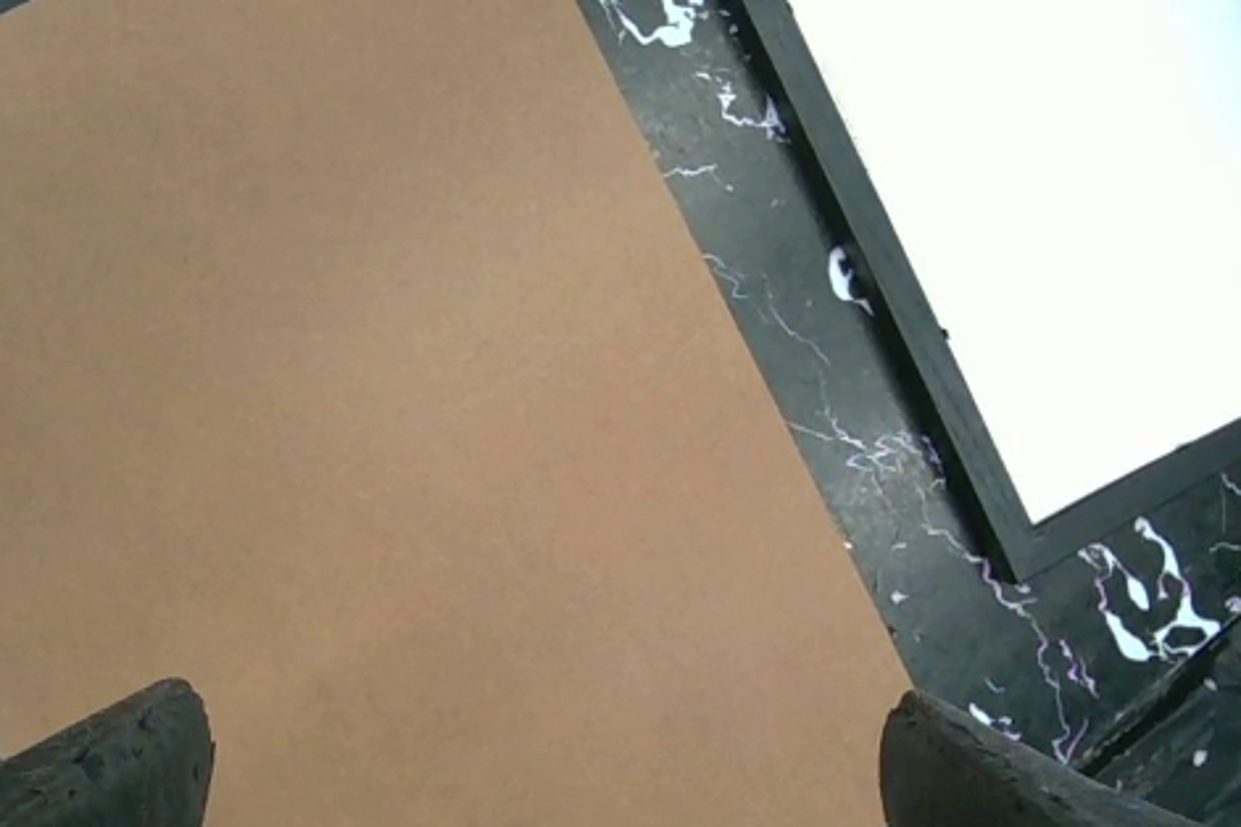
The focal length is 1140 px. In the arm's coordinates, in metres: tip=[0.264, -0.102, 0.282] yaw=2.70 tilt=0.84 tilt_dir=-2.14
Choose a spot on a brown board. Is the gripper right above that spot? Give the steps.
Brown board: at (306, 427)
Spot straight below the gripper: (446, 584)
Gap right in the picture ≈ -0.049 m
Gap up in the picture ≈ 0.055 m
Picture right, in the arm's axes = (cos(yaw), sin(yaw)) = (cos(2.70), sin(2.70)) = (-0.904, 0.427)
Picture up, in the arm's axes = (-sin(yaw), cos(yaw)) = (-0.427, -0.904)
Move = gap right × picture right + gap up × picture up = -0.049 × (-0.904, 0.427) + 0.055 × (-0.427, -0.904) = (0.021, -0.071) m
Goal = tip + move = (0.264, -0.102) + (0.021, -0.071) = (0.285, -0.173) m
Distance to move = √(0.021² + (-0.071)²) = 0.074 m
Lined up (within 0.02 m)? 0.074 ≥ 0.02, so no
